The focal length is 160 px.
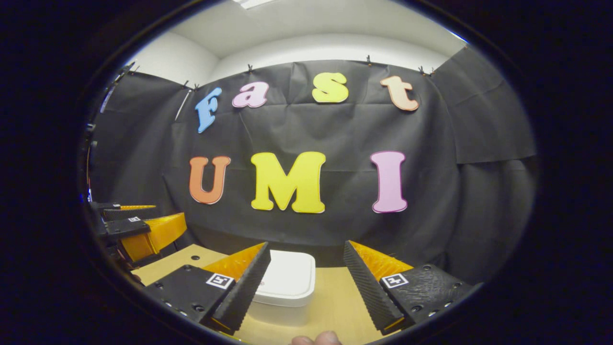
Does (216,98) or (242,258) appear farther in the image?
(216,98)

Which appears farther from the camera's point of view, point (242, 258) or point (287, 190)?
point (287, 190)

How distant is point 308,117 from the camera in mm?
697

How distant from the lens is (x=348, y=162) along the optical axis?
2.117 feet

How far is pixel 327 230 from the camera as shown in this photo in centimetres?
63.1

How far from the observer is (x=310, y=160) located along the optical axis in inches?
26.42

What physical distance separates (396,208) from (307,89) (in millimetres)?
810

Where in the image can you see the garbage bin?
(287,287)

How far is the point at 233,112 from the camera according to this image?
0.747m

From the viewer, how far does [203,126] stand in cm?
75.2

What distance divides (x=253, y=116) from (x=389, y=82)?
812 millimetres

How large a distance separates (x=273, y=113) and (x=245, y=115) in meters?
0.166

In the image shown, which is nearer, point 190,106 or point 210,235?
point 210,235

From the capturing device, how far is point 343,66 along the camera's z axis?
0.693m

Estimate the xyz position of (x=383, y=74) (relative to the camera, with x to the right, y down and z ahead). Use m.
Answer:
(0.467, -0.720, 0.635)

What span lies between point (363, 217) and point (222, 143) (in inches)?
32.70

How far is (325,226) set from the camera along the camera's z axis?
0.634m

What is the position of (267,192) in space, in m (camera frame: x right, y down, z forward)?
(-0.182, 0.082, 0.685)
